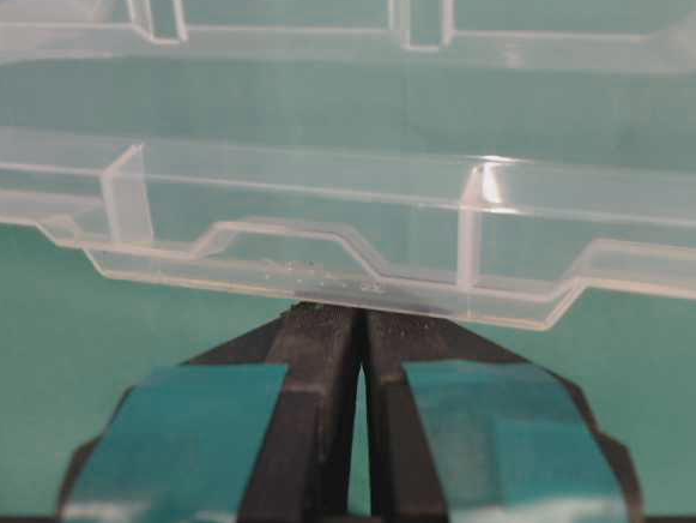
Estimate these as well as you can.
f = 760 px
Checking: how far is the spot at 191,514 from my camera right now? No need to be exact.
Around 6 cm.
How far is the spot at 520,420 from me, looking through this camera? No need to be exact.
Somewhere near 8 cm.
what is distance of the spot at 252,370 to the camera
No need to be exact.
It's 9 cm away.
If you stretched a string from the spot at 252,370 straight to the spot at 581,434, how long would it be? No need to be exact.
Roughly 4 cm in a straight line.
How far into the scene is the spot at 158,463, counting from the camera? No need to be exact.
Roughly 7 cm from the viewpoint.
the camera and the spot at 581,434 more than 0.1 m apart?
nope
